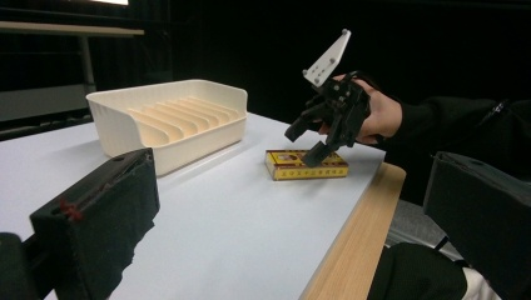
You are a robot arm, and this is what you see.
(1) How wide must the gripper open to fit around the white ridged tray, in cm? Answer in JSON.
Solution: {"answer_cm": 23.1}
(2) Tell me the distance from the camera to the box at column 286, row 166. Give it in cm. Answer in JSON.
Solution: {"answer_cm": 39.7}
(3) How far back from the lens is the white ridged tray, in cm? Answer in JSON.
Solution: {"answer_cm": 42.2}
